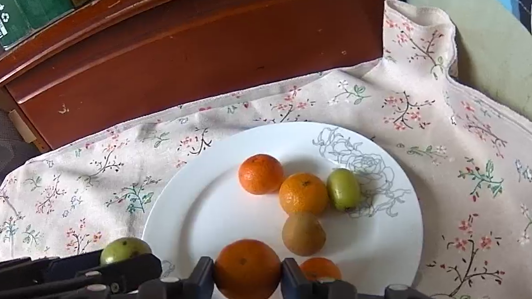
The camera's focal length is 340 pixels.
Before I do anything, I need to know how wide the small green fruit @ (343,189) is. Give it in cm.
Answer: 2.3 centimeters
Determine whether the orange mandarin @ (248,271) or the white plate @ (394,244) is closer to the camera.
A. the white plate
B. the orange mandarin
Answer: B
